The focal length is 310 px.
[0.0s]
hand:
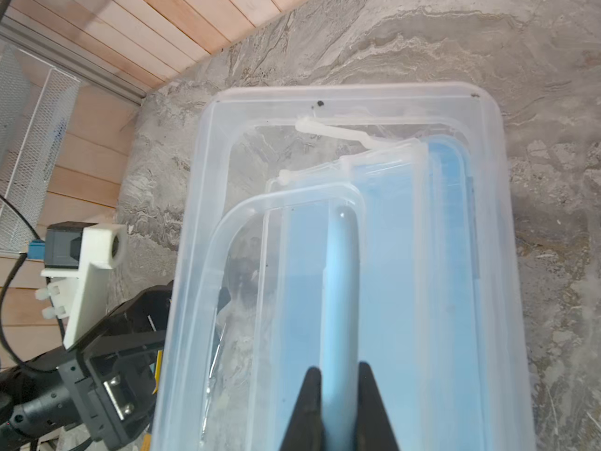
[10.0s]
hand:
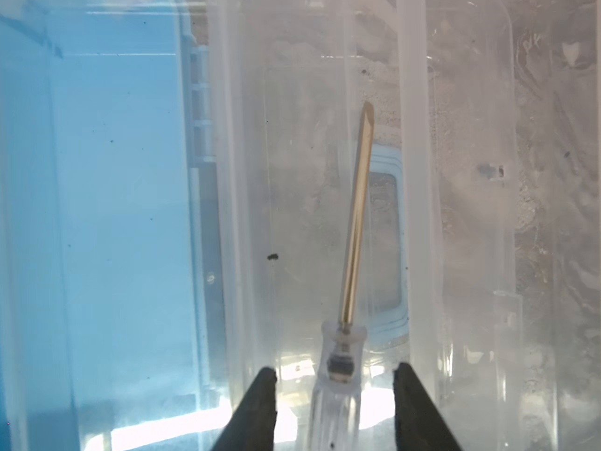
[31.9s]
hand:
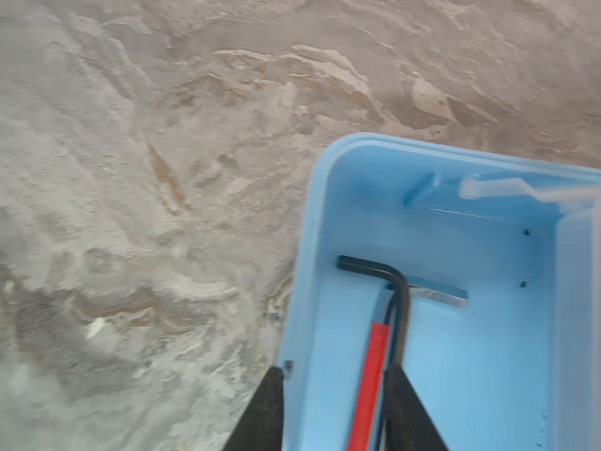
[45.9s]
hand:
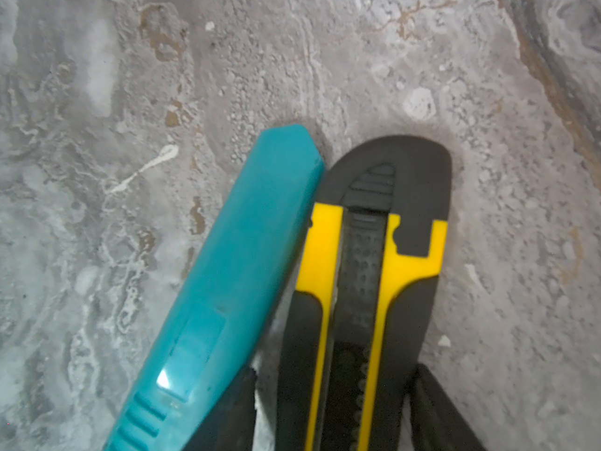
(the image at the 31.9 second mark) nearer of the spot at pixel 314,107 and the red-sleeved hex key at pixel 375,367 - The red-sleeved hex key at pixel 375,367.
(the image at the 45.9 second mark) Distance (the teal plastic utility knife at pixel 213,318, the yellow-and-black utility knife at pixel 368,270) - 1.8 inches.
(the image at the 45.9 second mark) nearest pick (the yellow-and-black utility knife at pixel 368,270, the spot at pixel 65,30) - The yellow-and-black utility knife at pixel 368,270.
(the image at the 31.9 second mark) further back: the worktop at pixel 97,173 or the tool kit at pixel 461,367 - The worktop.
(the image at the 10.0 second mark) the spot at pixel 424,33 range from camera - 8.3 inches.
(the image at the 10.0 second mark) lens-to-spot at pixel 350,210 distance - 8.7 inches.
